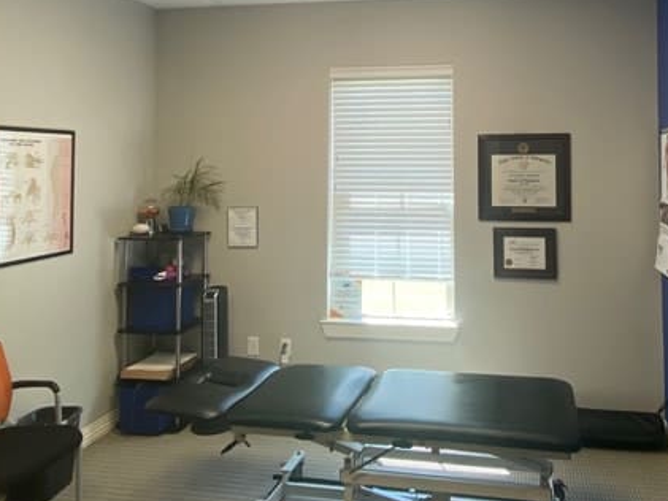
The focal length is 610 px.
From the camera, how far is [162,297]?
4.00 m

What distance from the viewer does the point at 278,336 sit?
421 cm

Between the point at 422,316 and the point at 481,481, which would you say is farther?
the point at 422,316

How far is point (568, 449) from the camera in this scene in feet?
6.78

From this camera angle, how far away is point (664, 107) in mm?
3251

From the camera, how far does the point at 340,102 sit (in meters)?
4.08

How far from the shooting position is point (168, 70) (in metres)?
4.42

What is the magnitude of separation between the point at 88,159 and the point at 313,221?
52.3 inches

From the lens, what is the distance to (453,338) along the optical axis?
3.82m

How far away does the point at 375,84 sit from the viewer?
158 inches

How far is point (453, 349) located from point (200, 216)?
6.30 ft

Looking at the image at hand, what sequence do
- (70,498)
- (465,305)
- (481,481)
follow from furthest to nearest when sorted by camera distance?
(465,305), (70,498), (481,481)

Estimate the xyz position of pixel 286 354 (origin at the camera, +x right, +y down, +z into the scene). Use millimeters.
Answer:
(-299, 700, 4184)

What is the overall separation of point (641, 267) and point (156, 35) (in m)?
3.51

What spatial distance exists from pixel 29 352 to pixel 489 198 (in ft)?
8.78

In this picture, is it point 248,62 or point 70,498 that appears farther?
point 248,62

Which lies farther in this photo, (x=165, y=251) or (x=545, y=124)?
(x=165, y=251)

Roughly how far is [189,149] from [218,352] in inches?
54.0

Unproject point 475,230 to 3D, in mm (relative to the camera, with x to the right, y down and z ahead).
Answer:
(895, -126, 3775)

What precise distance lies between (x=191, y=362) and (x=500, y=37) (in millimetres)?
2822

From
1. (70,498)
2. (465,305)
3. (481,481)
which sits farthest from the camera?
(465,305)

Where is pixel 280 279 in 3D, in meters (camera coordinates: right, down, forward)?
(-0.34, 0.20, 4.21)

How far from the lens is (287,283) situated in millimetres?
4189
